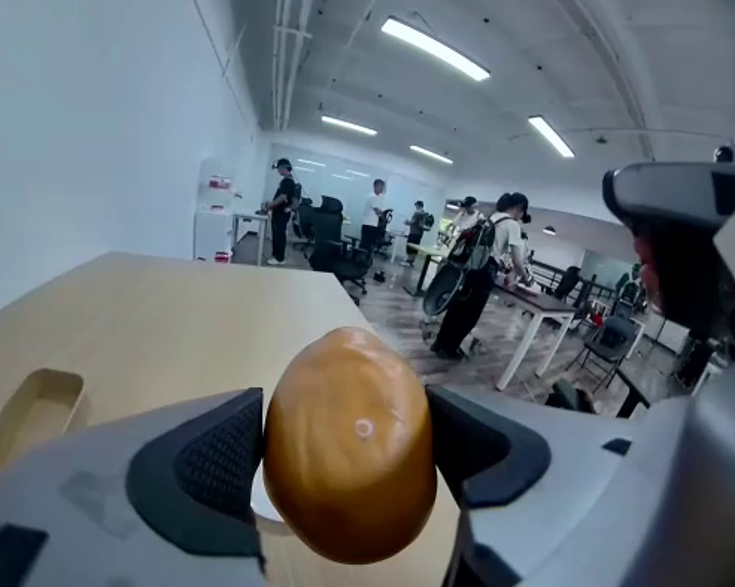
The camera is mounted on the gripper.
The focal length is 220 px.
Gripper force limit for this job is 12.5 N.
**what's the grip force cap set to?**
12.5 N

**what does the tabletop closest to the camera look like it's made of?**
It looks like light wood or wood laminate.

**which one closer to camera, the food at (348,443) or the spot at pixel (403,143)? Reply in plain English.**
When the food at (348,443) and the spot at pixel (403,143) are compared by distance to the camera, the closer is the food at (348,443).

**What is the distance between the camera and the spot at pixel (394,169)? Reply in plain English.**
The spot at pixel (394,169) sits 4.93 m from the camera.

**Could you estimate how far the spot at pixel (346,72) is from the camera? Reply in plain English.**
The camera sees the spot at pixel (346,72) at a depth of 2.91 m.

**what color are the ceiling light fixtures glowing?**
White

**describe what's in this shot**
A gripper holds a rounded orange-brown object above a light table, with several people standing and working at desks in a large room behind it.

